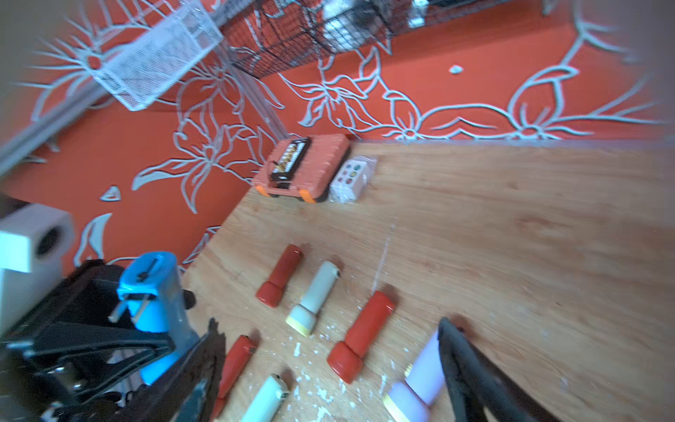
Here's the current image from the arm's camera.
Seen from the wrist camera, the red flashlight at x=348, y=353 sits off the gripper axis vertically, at 232 mm down.
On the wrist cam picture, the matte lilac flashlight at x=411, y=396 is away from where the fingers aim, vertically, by 215 mm down.
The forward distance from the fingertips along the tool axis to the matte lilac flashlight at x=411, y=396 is 89 mm.
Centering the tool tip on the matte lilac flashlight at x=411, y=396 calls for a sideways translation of 92 mm right.
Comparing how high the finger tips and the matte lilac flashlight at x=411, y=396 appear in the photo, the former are higher.
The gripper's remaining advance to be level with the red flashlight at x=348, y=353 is 147 mm.
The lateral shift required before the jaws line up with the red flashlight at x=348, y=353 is 23 mm right.
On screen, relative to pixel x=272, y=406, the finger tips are higher.
